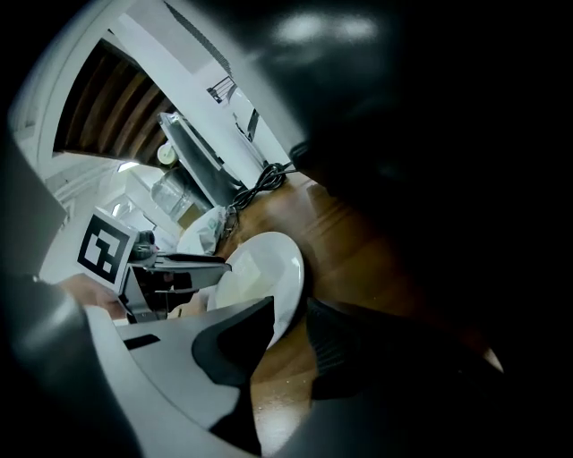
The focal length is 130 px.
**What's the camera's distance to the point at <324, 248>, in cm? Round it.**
19 cm

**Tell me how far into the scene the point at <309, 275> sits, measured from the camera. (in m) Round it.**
0.18 m

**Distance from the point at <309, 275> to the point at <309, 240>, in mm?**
59 mm

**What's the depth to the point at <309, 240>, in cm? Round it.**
21 cm

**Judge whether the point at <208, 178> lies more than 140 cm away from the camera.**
No

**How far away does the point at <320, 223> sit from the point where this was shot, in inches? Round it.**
9 in

